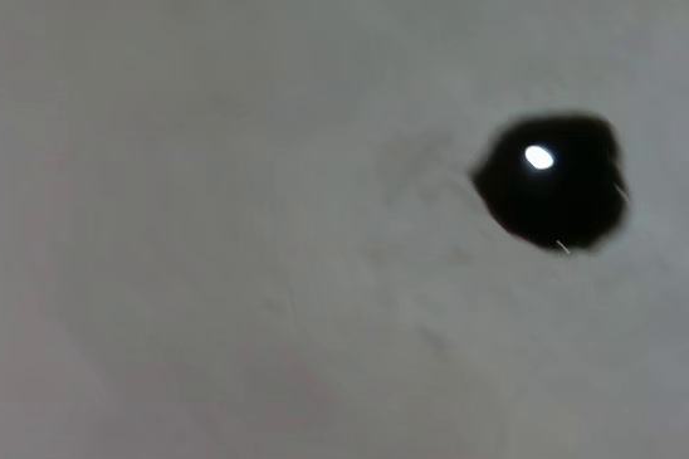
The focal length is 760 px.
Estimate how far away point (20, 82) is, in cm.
26.3
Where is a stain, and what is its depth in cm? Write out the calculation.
Position in the image: (551, 180)
Opposite edges: (476, 189), (623, 178)
Apparent span = sqrt((623 - 476)**2 + (189 - 178)**2) = 147 px
True span ~ 4.6 cm
Depth = focal length * true span / apparent span = 760 * 4.6 / 147 = 23.8 cm
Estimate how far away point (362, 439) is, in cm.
22.2
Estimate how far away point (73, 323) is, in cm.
23.7
